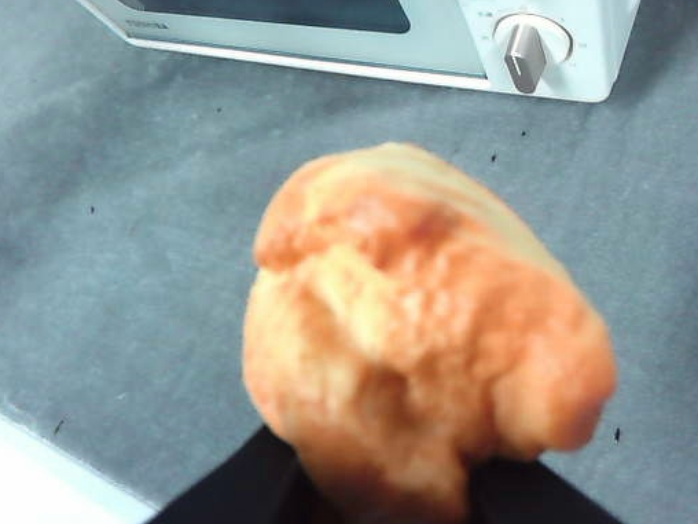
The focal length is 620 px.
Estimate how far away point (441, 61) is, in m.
0.346
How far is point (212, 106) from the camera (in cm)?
46.6
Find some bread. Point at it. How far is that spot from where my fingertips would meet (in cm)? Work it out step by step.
Where the fingertips would meet: pixel (382, 384), depth ≈ 12.3 cm
Bread: pixel (422, 336), depth ≈ 7.6 cm
Forward = object depth - fingertip depth = 7.6 - 12.3 = -4.7 cm
Right of the fingertips ≈ 0.4 cm
Down from the fingertips ≈ -1.7 cm
Straight-line distance = √(forward² + right² + down²) = √((-4.7)² + 0.4² + (-1.7)²) = 5.0 cm
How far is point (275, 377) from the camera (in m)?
0.078
